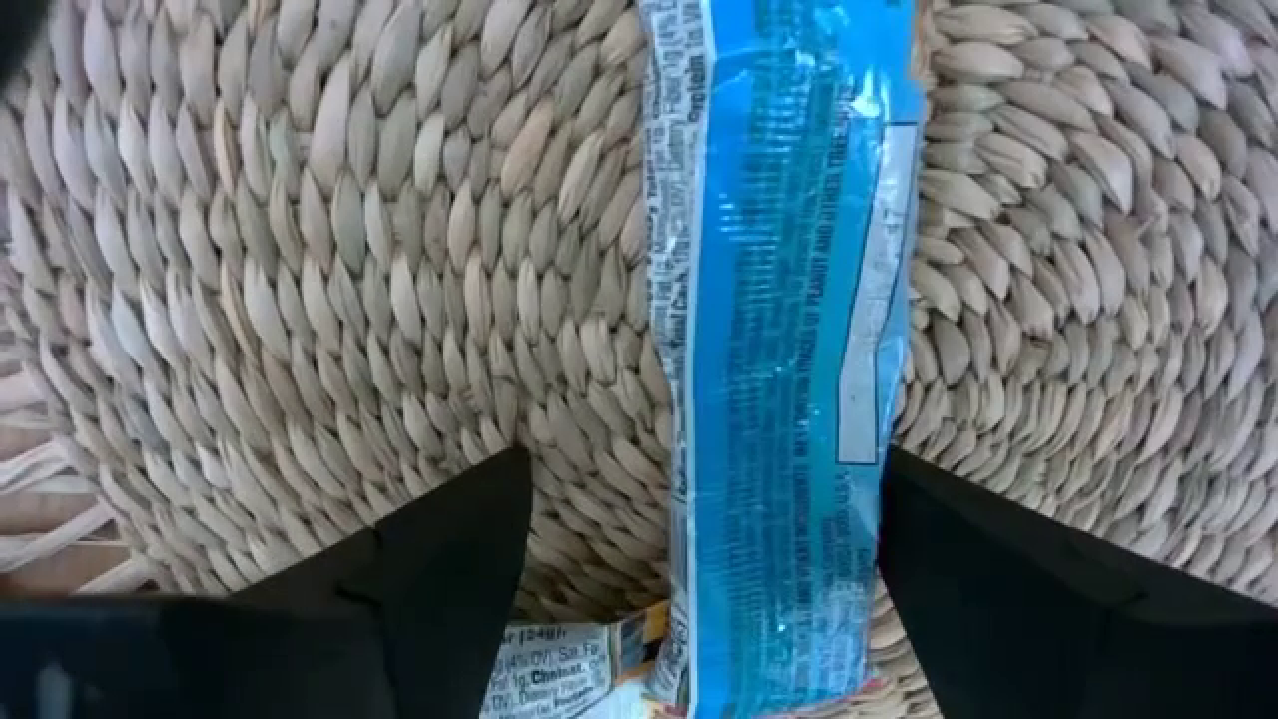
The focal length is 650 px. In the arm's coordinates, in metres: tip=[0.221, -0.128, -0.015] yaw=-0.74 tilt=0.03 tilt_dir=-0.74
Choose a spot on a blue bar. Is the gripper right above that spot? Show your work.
Blue bar: at (697, 498)
Spot straight below the gripper: (703, 479)
Gap right in the image ≈ -0.003 m
Gap up in the image ≈ 0.009 m (measured in the arm's xy plane; from this camera angle, the point appears below the landing spot)
Image right, in the arm's axes = (cos(yaw), sin(yaw)) = (cos(-0.74), sin(-0.74)) = (0.738, -0.674)
Image up, in the arm's axes = (-sin(yaw), cos(yaw)) = (0.674, 0.738)
Move = gap right × image right + gap up × image up = -0.003 × (0.738, -0.674) + 0.009 × (0.674, 0.738) = (0.004, 0.009) m
New position = tip + move = (0.221, -0.128) + (0.004, 0.009) = (0.225, -0.119) m
Length of the move = √(0.004² + 0.009²) = 0.010 m
Lined up (within 0.02 m)? 0.010 < 0.02, so yes
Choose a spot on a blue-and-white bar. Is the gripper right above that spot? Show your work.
Blue-and-white bar: at (777, 238)
Spot straight below the gripper: (703, 479)
Gap right in the image ≈ 0.006 m
Gap up in the image ≈ 0.044 m
Image right, in the arm's axes = (cos(yaw), sin(yaw)) = (cos(-0.74), sin(-0.74)) = (0.738, -0.674)
Image up, in the arm's axes = (-sin(yaw), cos(yaw)) = (0.674, 0.738)
Move = gap right × image right + gap up × image up = 0.006 × (0.738, -0.674) + 0.044 × (0.674, 0.738) = (0.034, 0.028) m
New position = tip + move = (0.221, -0.128) + (0.034, 0.028) = (0.255, -0.100) m
Length of the move = √(0.034² + 0.028²) = 0.044 m
Lined up (within 0.02 m)? 0.044 ≥ 0.02, so no
